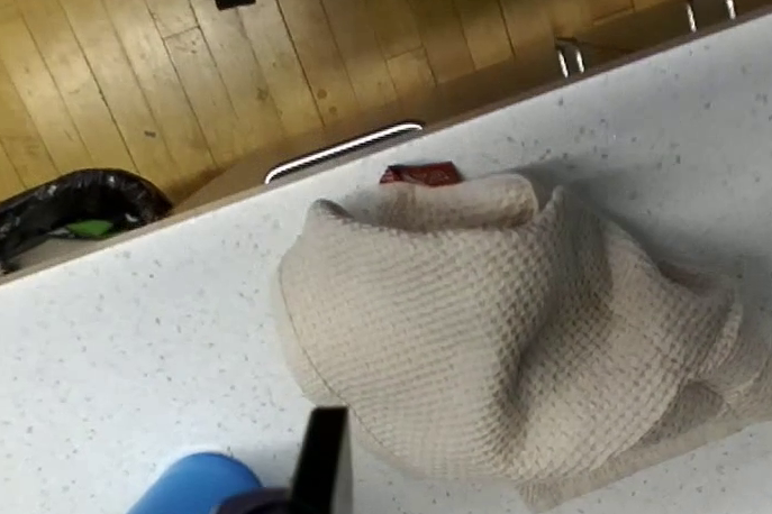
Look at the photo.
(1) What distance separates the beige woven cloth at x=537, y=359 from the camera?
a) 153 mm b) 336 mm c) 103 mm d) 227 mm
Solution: b
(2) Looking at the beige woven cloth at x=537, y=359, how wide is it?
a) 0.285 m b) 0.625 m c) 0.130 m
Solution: c
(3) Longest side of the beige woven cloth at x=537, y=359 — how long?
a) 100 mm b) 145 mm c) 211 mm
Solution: c
